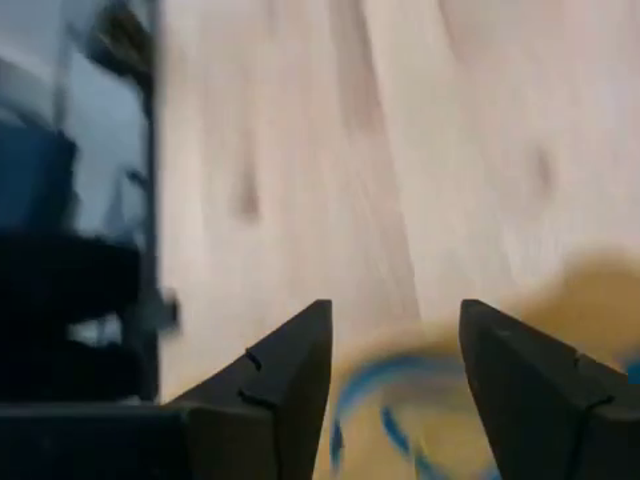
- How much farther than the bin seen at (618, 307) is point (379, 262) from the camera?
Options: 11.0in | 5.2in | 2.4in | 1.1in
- 2.4in
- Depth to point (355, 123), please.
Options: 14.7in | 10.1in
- 10.1in
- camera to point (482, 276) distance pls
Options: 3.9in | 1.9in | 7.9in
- 7.9in
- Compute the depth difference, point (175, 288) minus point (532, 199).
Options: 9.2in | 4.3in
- 4.3in
